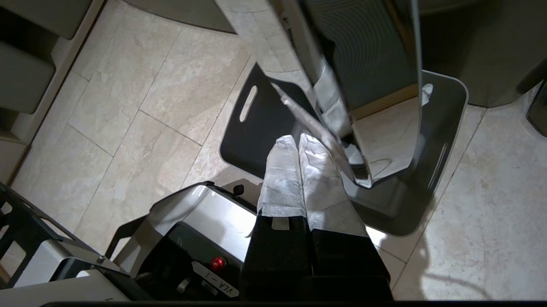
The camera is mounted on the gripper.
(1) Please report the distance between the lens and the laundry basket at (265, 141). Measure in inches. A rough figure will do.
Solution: I'd say 26 in.
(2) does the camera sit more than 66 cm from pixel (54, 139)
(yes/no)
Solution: Yes.
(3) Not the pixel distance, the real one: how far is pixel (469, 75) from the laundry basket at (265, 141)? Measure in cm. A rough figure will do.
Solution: Somewhere around 45 cm.
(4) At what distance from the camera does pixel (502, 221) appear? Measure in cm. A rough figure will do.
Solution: Maybe 61 cm.
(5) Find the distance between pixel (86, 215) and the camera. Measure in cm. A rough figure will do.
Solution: Close to 105 cm.
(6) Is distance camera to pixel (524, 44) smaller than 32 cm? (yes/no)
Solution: No.
